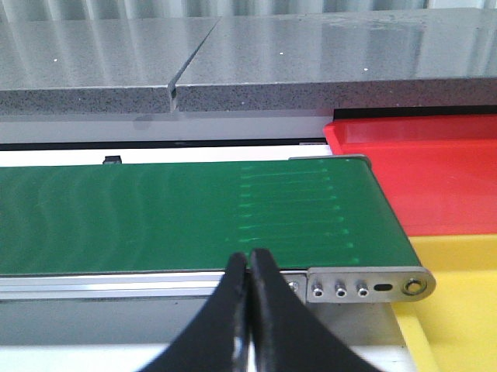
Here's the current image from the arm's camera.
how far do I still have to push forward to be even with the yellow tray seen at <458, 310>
14.7 centimetres
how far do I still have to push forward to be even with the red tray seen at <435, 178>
33.9 centimetres
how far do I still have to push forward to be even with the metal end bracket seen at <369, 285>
10.9 centimetres
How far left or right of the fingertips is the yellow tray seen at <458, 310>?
16.1 centimetres to the right
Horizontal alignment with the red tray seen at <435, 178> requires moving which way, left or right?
Right
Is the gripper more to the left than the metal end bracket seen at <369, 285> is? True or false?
True
